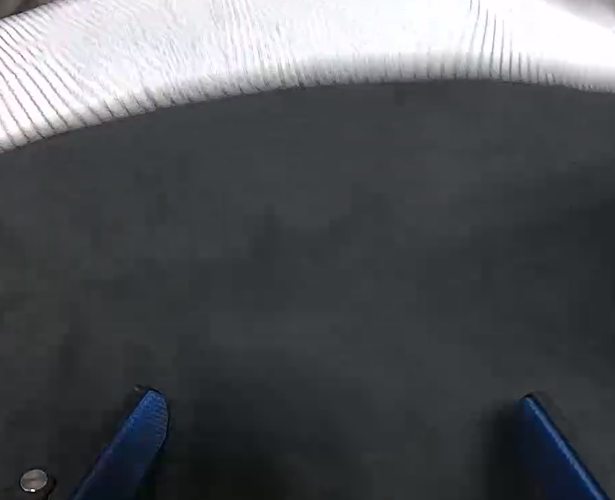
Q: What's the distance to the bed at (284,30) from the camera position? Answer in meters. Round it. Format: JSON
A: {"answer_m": 0.28}
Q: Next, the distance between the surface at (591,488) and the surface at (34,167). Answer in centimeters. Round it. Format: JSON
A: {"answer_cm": 25}
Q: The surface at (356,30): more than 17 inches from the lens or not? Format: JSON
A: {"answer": false}
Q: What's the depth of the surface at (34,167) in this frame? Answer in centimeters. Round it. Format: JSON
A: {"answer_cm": 18}
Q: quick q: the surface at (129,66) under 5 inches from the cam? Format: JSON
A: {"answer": false}
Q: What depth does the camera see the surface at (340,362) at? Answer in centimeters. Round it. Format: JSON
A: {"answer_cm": 13}
